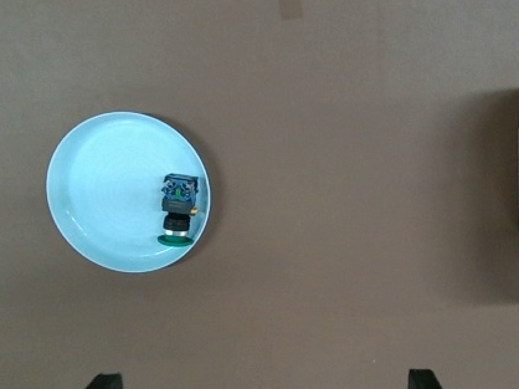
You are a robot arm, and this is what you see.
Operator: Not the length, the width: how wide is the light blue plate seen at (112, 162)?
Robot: Approx. 18.3 cm.
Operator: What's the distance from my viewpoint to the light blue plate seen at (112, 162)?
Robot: Approx. 54.7 cm.
